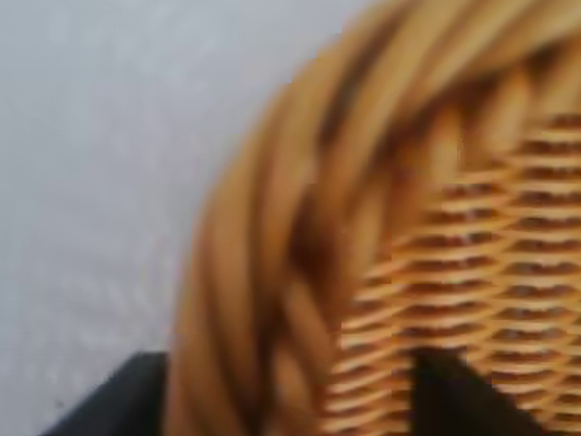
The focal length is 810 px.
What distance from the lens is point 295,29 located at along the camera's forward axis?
0.492 feet

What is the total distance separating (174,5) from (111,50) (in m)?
0.013

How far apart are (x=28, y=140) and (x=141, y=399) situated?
0.176ft

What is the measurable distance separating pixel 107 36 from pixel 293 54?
34 millimetres

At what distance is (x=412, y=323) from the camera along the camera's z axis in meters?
0.162

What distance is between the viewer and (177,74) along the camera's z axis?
5.80 inches

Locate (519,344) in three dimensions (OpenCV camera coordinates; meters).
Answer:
(0.048, 0.027, 0.171)

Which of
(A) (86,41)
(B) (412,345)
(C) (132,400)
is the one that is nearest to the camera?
(C) (132,400)

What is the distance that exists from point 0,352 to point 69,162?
41mm

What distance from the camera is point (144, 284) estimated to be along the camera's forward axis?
162mm

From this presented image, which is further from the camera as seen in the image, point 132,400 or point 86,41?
point 86,41

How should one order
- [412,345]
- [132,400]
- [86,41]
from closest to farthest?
[132,400]
[86,41]
[412,345]

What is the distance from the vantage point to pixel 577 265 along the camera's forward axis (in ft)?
0.550

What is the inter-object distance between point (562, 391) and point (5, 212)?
4.78 inches

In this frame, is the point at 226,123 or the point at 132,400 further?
the point at 226,123

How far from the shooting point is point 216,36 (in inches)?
5.78

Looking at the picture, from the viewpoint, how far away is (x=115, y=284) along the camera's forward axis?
0.160 m

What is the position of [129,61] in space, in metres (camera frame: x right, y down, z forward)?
(-0.028, -0.027, 0.144)

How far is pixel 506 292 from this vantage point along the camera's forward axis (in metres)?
0.166

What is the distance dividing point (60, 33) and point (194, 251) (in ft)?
0.156

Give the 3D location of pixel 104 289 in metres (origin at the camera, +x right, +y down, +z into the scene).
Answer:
(-0.037, 0.014, 0.160)

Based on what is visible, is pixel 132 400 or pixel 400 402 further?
pixel 400 402

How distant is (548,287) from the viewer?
0.168 m
